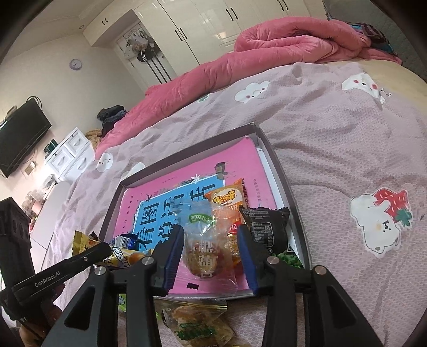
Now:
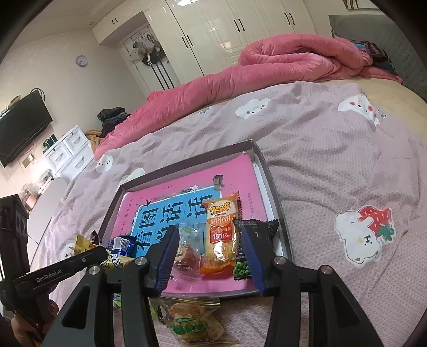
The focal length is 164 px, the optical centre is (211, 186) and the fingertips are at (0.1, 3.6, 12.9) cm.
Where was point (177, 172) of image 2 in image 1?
[177, 163]
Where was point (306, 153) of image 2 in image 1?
[314, 134]
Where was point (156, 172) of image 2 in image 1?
[156, 165]
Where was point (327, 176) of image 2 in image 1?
[338, 157]
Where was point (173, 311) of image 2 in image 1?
[176, 316]
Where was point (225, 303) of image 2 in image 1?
[233, 304]
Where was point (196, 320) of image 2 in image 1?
[201, 325]
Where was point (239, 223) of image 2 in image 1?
[248, 211]
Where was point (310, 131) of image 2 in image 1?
[316, 111]
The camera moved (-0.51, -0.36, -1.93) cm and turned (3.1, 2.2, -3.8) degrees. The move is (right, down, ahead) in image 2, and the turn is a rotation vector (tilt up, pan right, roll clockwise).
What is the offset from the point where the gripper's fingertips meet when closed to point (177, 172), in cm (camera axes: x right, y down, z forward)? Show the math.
In image 1: (177, 163)
Lens distortion: small
Corrected for the turn = (177, 163) rotated by (-3.1, -2.2, 3.8) degrees = (172, 169)
Disparity in x = 172 - 177 = -5 px, too small to triangulate
Depth ≈ 31.0 cm
Right of the camera = (x - centre x) × depth / focal length = (177 - 211) × 31.0 / 164 = -6.4 cm
Down from the camera = (y - centre y) × depth / focal length = (172 - 186) × 31.0 / 164 = -2.6 cm
Offset = (right, down, depth) - fingertips = (-6.4, -2.6, 31.0) - (0.1, 3.6, 12.9) = (-6.5, -6.2, 18.1) cm
Is that point where the fingertips would close? no
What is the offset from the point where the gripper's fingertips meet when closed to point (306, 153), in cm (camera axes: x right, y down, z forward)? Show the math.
In image 1: (314, 134)
Lens distortion: too large to triangulate
Depth ≈ 20.7 cm
Right of the camera ≈ 13.8 cm
Down from the camera ≈ -4.8 cm
Offset = (right, down, depth) - fingertips = (13.8, -4.8, 20.7) - (0.1, 3.6, 12.9) = (13.7, -8.4, 7.8) cm
Is that point where the fingertips would close? no
